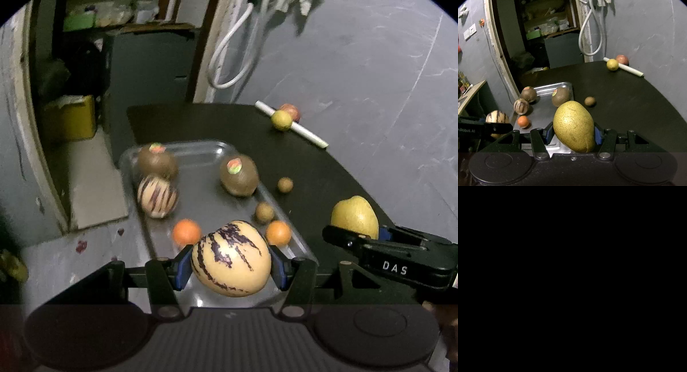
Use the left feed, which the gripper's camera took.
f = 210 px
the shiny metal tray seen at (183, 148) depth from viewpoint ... 36.1 centimetres
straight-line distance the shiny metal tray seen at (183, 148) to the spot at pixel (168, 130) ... 8.1 centimetres
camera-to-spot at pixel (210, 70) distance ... 59.5 centimetres
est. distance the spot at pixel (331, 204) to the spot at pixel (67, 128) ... 174.5 centimetres
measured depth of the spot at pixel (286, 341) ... 4.5 centimetres
